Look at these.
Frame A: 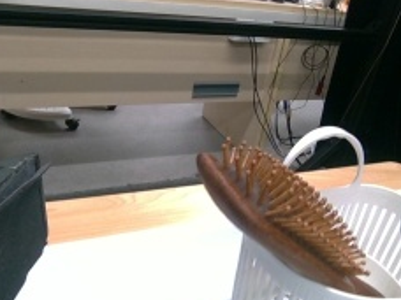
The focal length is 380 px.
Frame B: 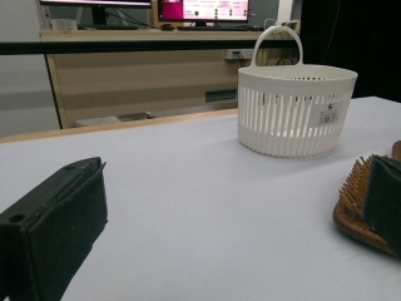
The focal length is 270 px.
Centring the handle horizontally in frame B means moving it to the left.
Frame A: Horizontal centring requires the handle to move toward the left.
